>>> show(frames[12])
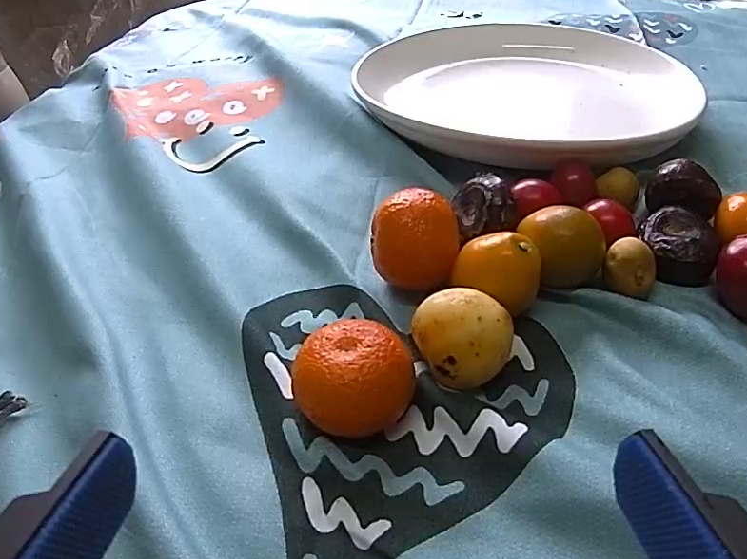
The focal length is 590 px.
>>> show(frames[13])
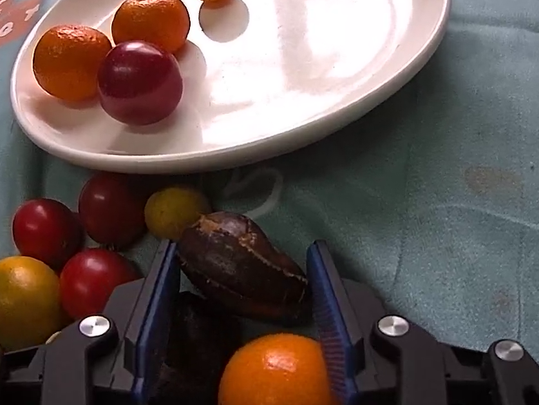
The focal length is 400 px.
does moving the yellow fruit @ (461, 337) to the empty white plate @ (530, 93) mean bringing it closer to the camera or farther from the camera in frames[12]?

Farther

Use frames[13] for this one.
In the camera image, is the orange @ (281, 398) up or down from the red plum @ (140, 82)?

Down

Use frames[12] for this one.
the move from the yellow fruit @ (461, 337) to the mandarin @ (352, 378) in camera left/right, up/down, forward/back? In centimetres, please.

Left 3.9 cm, then down 1.2 cm, then back 1.3 cm

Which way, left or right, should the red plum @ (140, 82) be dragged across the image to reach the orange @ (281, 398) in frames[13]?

Right

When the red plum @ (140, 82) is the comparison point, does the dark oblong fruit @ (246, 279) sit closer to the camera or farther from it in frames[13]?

Closer

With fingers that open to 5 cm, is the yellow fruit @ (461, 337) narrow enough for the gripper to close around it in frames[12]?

Yes

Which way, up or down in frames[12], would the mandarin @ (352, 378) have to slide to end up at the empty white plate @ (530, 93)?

Up

